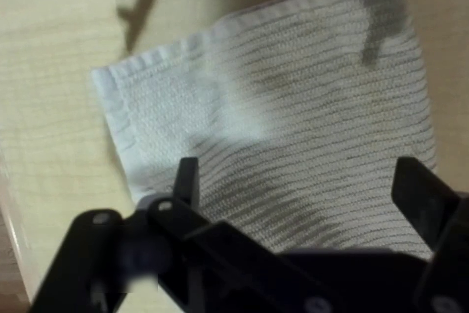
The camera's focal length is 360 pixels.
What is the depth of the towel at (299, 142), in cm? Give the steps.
Real size ≈ 19.7 cm
Edge pixels: (131, 192), (428, 104)
Apparent size = sqrt((428 - 131)^2 + (192 - 104)^2) = 310 px
Depth = focal length * real size / apparent size = 360 * 19.7 / 310 = 22.9 cm
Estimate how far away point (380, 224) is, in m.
0.234
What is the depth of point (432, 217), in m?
0.126
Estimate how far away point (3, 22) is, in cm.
23.2
